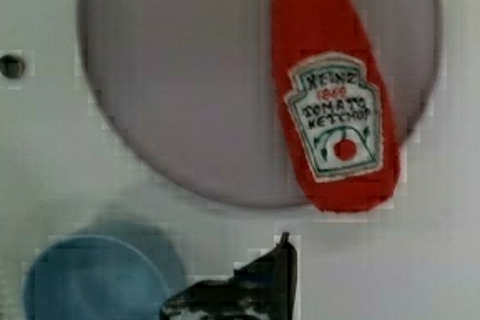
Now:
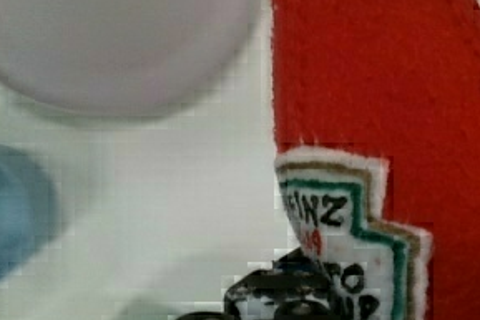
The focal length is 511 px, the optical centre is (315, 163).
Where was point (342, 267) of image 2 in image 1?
moved
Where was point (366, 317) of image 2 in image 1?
moved
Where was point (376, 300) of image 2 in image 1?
moved
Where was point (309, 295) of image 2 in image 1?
on the gripper
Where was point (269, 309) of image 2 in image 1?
on the gripper
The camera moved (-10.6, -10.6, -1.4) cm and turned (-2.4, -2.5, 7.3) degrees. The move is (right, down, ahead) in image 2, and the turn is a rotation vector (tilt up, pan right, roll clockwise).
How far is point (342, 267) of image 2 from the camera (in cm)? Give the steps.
Same point in image 1: it moved, so can't triangulate
Depth by eye ≈ 12.0 cm
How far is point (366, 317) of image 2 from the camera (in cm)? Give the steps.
Same point in image 1: it moved, so can't triangulate
Depth by eye ≈ 12.1 cm
